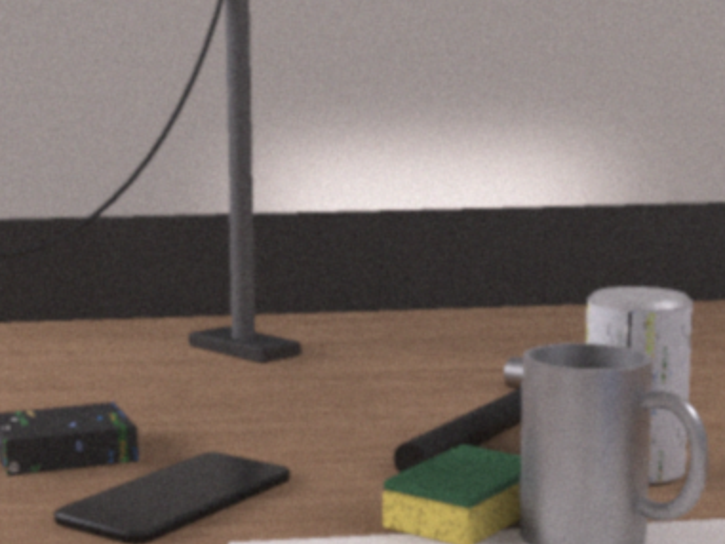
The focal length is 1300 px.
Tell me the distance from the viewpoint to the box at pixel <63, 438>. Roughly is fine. about 88 cm
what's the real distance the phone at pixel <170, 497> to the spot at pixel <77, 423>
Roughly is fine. about 14 cm
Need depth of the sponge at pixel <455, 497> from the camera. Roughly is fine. about 74 cm
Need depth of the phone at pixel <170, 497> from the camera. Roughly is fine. about 80 cm
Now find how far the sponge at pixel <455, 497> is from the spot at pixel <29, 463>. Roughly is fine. about 31 cm
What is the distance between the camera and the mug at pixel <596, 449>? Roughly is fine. about 71 cm
